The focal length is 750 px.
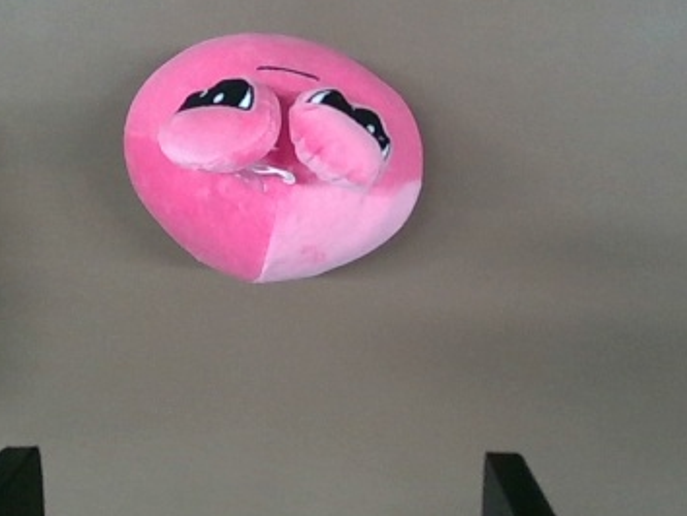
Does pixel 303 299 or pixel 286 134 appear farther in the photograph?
pixel 303 299

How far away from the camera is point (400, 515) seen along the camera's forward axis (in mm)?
620

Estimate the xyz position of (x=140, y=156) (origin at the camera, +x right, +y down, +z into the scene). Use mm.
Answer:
(-122, -62, 445)

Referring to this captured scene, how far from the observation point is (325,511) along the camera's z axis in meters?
0.618

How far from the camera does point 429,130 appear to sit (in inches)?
21.11

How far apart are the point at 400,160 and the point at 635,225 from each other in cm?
20.0

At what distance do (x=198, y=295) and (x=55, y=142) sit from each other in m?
0.154

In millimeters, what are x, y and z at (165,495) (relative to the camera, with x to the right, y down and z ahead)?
(-143, 190, 612)

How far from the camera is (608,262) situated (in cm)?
56.5

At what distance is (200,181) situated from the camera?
0.418 meters

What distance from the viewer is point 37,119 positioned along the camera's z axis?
0.528 metres

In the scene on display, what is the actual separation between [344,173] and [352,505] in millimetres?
337

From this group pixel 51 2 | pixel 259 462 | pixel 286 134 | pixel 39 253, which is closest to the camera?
pixel 286 134

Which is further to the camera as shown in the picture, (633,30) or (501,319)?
(501,319)

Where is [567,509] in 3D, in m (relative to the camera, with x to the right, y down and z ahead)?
(0.179, 0.200, 0.621)

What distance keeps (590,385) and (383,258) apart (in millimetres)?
190

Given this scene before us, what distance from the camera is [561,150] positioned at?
54.2 cm

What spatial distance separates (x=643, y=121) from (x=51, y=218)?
43.7 cm

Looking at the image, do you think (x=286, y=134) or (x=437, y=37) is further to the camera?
(x=437, y=37)

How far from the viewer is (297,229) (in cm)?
42.6

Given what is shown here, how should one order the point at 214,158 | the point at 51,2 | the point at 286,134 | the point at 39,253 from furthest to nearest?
1. the point at 39,253
2. the point at 51,2
3. the point at 286,134
4. the point at 214,158

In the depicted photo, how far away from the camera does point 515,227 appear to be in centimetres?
55.7

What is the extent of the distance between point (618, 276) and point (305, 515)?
308 mm
